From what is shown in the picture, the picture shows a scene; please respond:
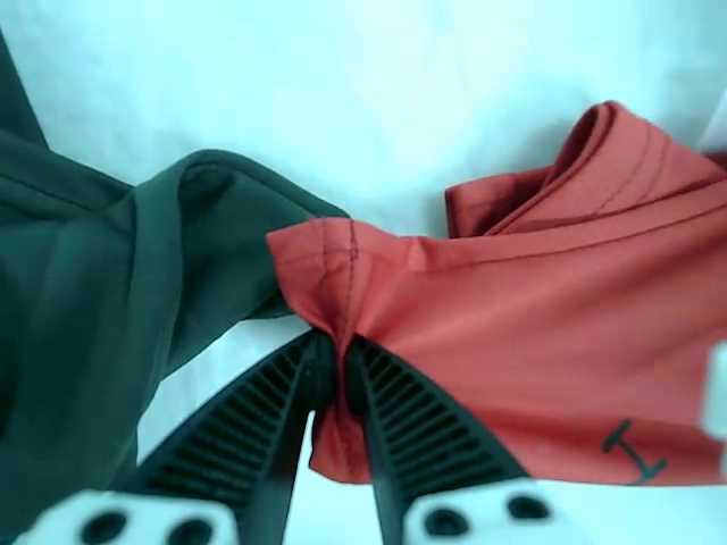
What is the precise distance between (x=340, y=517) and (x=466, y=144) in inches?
5.27

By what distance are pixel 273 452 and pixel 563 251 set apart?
95mm

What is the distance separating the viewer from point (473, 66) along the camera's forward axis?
0.456 feet

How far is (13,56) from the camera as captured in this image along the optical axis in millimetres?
142

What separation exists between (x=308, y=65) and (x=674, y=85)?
99 mm

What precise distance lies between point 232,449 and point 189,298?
0.198ft

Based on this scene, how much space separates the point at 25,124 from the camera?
132 millimetres

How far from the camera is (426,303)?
0.142 meters

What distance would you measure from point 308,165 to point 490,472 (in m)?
0.097

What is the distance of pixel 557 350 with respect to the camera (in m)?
0.150

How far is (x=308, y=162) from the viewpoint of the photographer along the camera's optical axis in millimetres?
148

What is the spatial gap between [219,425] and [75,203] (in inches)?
3.21

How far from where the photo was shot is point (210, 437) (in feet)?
0.301

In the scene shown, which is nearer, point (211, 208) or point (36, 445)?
point (36, 445)

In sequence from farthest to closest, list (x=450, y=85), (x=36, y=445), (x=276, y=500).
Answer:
(x=450, y=85), (x=36, y=445), (x=276, y=500)

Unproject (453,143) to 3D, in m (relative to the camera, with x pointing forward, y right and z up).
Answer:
(0.145, 0.026, 0.037)

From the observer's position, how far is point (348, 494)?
18.0 centimetres

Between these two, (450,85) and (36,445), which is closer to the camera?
(36,445)

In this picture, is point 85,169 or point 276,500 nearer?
point 276,500

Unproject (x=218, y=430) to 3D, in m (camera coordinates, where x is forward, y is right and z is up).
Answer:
(0.094, -0.026, -0.029)

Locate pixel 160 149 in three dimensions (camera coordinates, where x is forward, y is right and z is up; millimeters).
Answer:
(148, -58, 36)

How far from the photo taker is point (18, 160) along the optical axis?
0.129 metres

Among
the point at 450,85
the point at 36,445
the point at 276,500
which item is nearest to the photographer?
the point at 276,500
